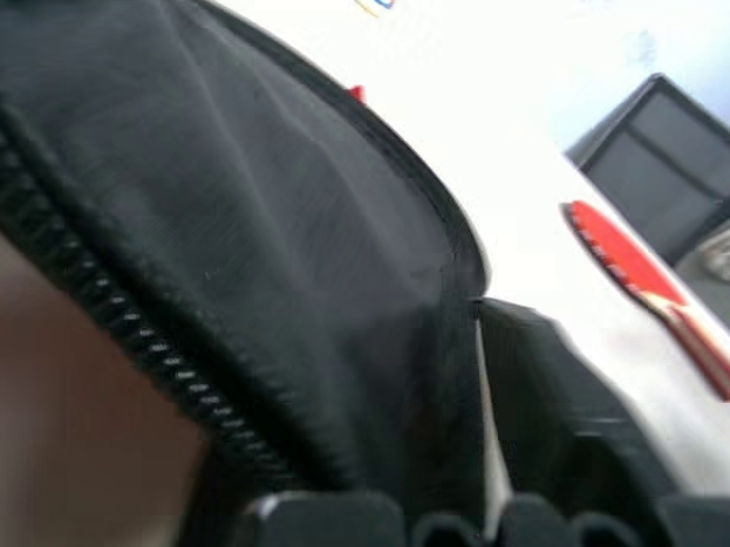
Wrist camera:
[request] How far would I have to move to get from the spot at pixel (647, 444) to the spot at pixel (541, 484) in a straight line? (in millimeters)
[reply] 16
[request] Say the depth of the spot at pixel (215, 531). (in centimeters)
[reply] 8.7
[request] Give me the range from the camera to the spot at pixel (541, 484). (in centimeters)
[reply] 6.9
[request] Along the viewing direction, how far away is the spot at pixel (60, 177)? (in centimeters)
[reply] 8.8
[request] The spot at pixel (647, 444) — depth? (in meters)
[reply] 0.066
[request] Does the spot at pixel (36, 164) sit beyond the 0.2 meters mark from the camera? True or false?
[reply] false
